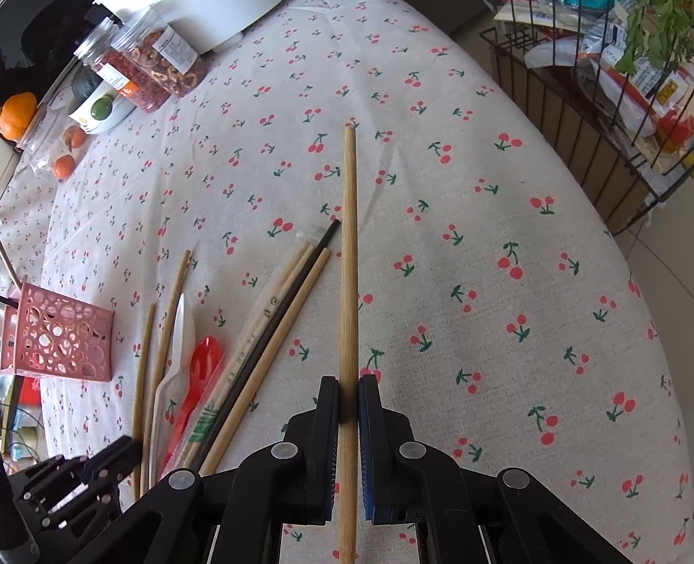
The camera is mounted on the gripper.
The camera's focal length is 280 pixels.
the point at [138, 166] depth beyond the point at [309, 484] = 232 millimeters
the point at [284, 269] camera depth = 195 millimeters
estimated depth of the point at [342, 36] = 250 millimeters
3D dist the point at [609, 176] to the point at [155, 407] = 489 millimeters
depth of the point at [283, 481] = 71 millimeters
lens-to-point at [609, 176] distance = 272 millimeters
depth to the point at [155, 407] = 196 millimeters
